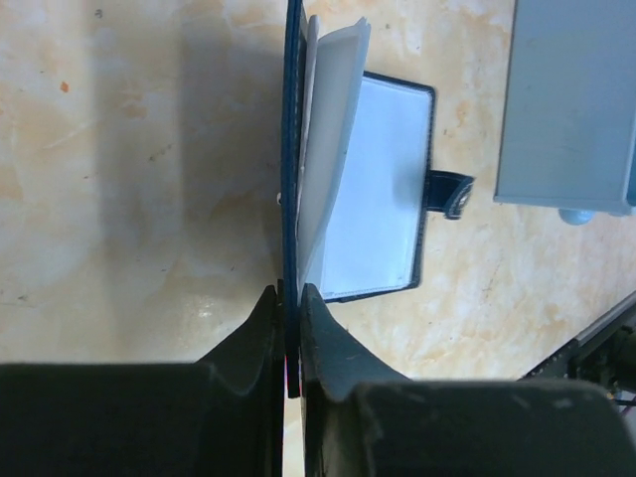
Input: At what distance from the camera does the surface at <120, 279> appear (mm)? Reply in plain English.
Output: Relative to the camera, the surface at <120, 279> sits at a depth of 140 mm.
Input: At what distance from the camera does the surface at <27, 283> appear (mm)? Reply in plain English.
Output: Relative to the camera, the surface at <27, 283> sits at a depth of 123 mm.
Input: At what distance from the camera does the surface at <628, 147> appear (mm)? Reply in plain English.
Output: Relative to the camera, the surface at <628, 147> sits at a depth of 223 mm.
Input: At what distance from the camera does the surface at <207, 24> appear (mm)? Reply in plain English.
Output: Relative to the camera, the surface at <207, 24> sits at a depth of 147 mm.
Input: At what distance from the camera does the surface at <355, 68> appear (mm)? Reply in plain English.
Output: Relative to the camera, the surface at <355, 68> sits at a depth of 116 mm.
